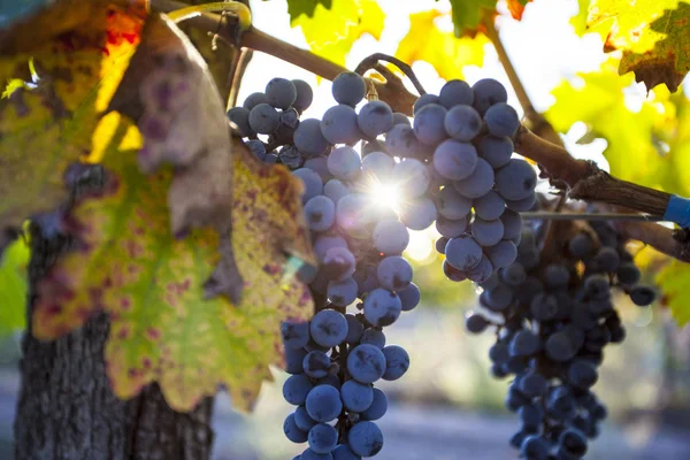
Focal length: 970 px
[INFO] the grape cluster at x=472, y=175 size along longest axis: 66 mm
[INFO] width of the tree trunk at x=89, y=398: 75 mm
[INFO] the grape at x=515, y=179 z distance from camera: 323 mm
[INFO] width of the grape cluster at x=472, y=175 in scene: 47 mm
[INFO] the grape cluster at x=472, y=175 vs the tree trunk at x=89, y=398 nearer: The grape cluster
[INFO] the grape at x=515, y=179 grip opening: 14 mm
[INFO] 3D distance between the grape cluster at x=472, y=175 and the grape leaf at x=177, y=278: 102 mm
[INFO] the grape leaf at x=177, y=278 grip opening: 80 mm
